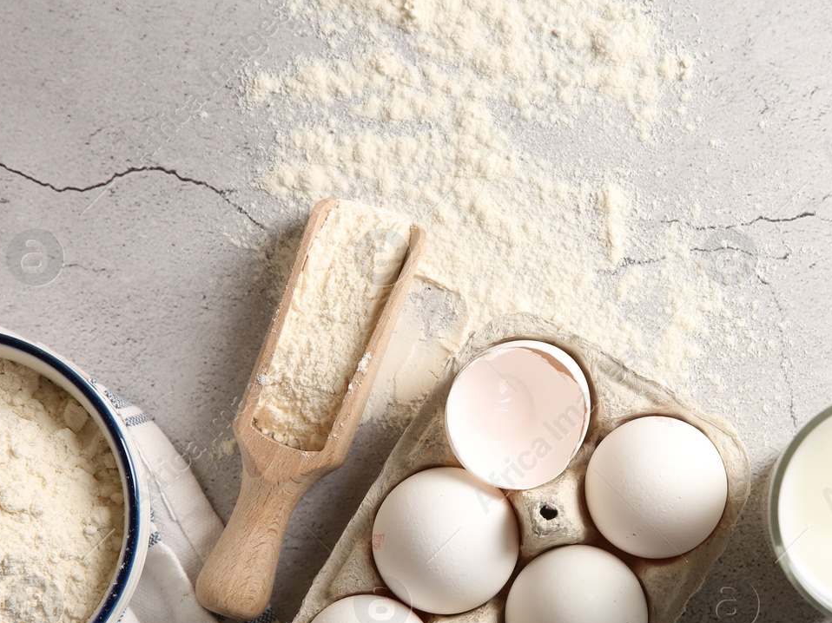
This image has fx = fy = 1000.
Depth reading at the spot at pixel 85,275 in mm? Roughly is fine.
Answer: 367
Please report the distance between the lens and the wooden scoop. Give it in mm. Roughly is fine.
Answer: 331
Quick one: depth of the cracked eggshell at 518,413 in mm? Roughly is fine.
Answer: 322
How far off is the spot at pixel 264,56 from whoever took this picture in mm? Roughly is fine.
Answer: 373
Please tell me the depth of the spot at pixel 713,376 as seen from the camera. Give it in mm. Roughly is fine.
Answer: 368
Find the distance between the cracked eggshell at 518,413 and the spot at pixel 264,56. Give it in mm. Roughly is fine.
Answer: 173
